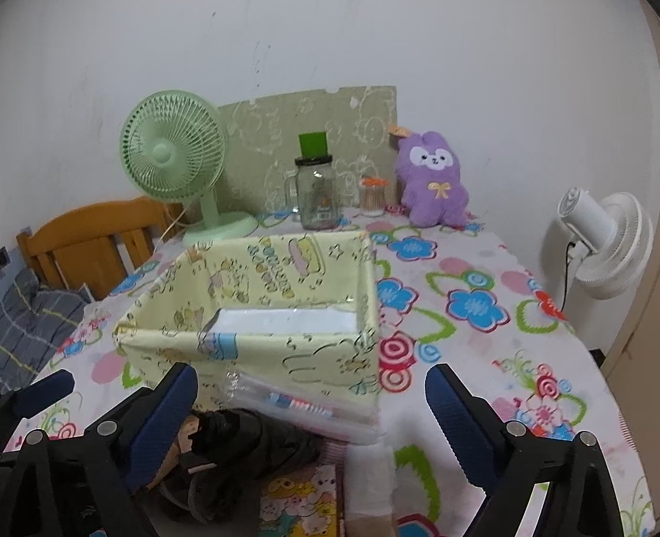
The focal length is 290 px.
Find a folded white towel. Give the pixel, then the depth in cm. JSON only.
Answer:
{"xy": [370, 482], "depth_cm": 14.8}

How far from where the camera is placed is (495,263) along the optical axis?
39.8 cm

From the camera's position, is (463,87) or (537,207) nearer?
(463,87)

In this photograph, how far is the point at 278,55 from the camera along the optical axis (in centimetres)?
51.4

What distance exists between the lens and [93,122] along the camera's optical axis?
56.1 centimetres

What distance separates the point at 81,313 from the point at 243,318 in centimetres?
79.7

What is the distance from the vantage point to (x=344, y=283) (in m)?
0.30

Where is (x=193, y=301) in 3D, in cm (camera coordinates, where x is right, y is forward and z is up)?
(-14.3, 28.3, -3.4)

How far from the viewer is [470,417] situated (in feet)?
0.24

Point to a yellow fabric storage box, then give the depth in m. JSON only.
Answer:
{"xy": [266, 354], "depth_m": 0.164}

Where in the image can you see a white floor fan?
(603, 244)

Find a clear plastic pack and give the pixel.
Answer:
[309, 411]

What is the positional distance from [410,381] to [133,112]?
581 mm

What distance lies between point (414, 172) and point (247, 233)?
356 mm

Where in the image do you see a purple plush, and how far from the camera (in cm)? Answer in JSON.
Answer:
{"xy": [432, 178], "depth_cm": 51.5}

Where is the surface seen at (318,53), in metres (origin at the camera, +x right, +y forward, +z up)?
(-0.016, 0.512, 0.469)

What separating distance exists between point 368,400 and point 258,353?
8.2 centimetres

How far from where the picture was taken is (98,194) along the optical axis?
2.194 feet

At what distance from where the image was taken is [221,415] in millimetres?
116

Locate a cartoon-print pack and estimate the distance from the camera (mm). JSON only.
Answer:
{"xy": [299, 515], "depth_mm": 124}

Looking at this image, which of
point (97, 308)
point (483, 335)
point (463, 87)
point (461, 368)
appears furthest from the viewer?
point (463, 87)

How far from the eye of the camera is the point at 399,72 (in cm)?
52.2

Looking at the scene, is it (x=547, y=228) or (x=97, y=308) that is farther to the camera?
(x=547, y=228)
